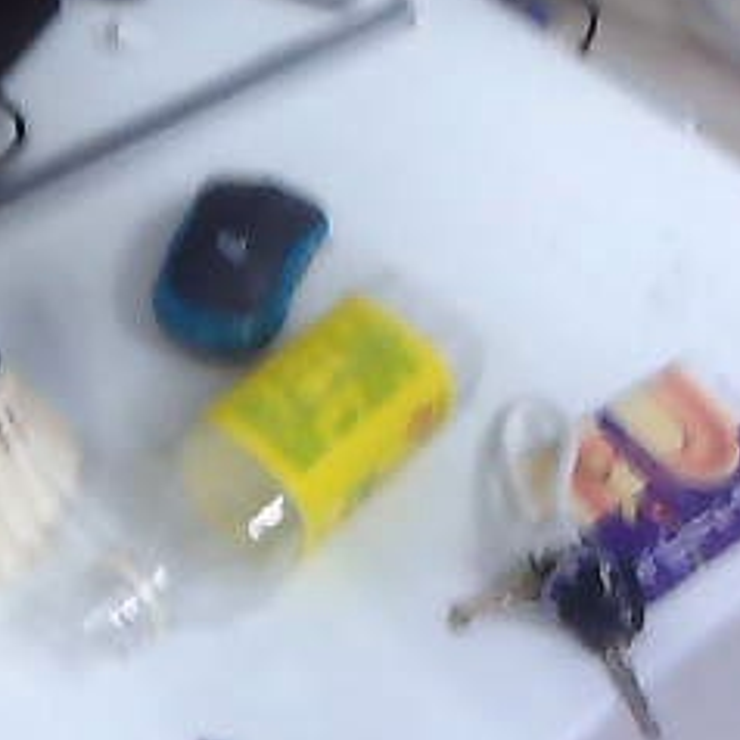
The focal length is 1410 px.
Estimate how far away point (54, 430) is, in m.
0.480
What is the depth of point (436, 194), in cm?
63.8
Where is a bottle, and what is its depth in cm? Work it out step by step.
Pixel: (312, 433)
Edges: (207, 410), (327, 536)
Size in the image = √((327 - 207)² + (536 - 410)²) = 174 px
True size ≈ 5.9 cm
Distance = focal length × true size / size in the image = 1410 × 5.9 / 174 = 47.8 cm
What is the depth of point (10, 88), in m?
0.662
